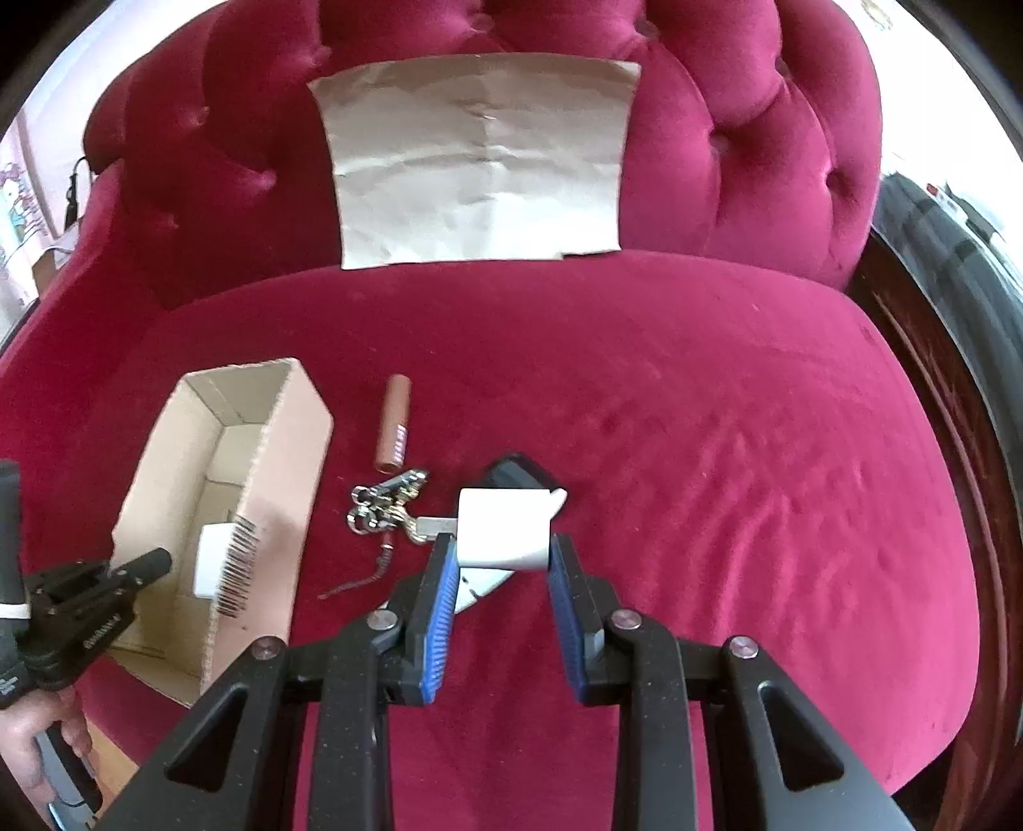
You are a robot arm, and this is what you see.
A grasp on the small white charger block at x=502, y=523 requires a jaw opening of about 0.029 m.
